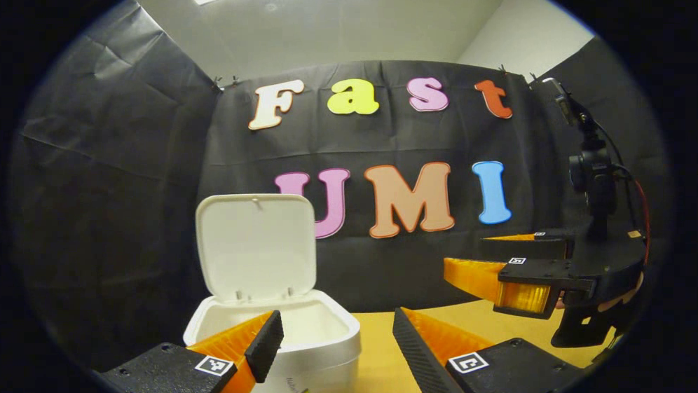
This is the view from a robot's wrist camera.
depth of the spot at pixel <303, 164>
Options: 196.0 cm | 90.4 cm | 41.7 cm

90.4 cm

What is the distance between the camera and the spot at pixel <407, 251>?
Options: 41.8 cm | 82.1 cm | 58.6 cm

82.1 cm

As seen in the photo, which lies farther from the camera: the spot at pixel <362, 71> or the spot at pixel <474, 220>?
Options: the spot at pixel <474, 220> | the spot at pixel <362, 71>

the spot at pixel <362, 71>

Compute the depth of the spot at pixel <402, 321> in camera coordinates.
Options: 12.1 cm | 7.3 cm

12.1 cm

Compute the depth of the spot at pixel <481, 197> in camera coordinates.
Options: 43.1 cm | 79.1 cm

79.1 cm

